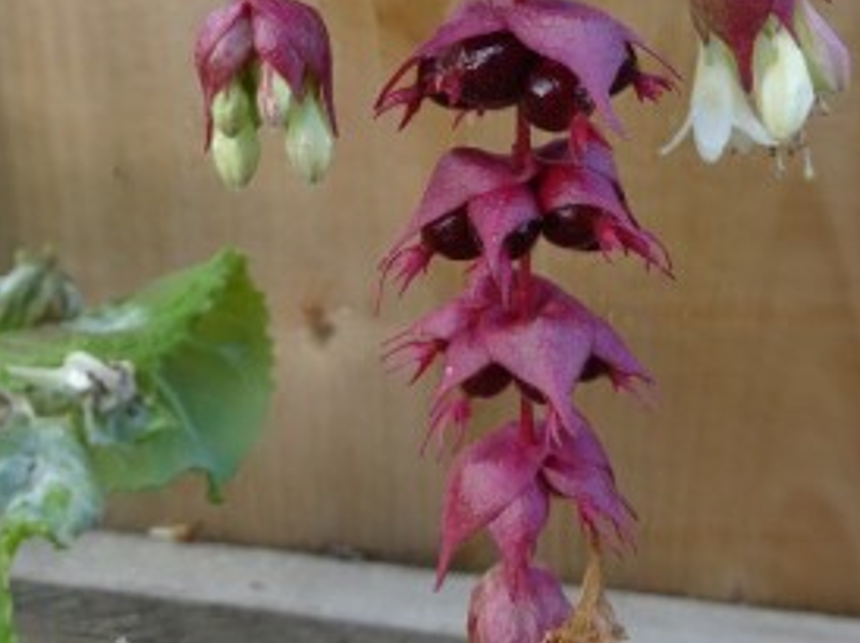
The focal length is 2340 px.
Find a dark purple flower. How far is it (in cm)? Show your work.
Pixel: (528, 64)
Edge pixels: (393, 76), (663, 64)
Size in pixels = √((663 - 393)² + (76 - 64)²) = 270 px
Physical size ≈ 3.4 cm
Depth = focal length × physical size / size in pixels = 2340 × 3.4 / 270 = 29.5 cm
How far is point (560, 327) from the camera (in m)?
0.29
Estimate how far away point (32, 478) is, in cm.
42.1
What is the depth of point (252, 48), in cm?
29.8
